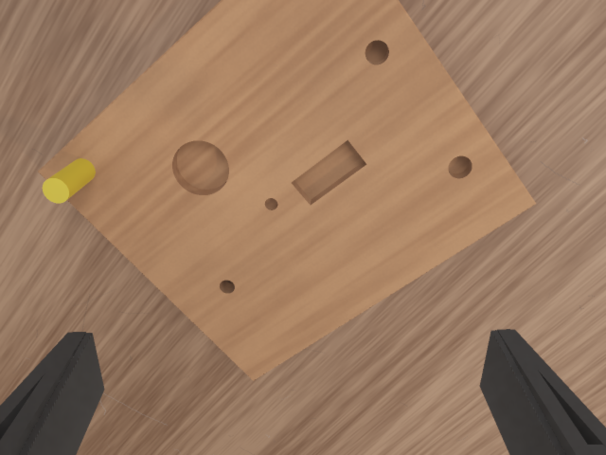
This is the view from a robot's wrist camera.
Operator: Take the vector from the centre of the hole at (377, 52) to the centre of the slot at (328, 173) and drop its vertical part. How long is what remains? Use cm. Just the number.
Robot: 4.1
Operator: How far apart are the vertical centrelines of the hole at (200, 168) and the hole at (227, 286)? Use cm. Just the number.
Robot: 4.6
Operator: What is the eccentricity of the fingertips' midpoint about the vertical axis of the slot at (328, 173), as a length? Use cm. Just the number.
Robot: 1.0
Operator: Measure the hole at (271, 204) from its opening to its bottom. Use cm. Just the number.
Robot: 0.3
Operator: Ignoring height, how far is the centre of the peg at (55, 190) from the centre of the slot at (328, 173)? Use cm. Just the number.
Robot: 8.3
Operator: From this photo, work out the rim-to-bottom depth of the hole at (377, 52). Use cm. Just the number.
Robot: 0.6
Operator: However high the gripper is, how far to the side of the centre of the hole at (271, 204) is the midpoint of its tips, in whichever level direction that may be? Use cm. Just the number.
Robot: 1.4
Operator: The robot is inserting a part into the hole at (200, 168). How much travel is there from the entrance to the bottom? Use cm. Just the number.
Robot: 0.6
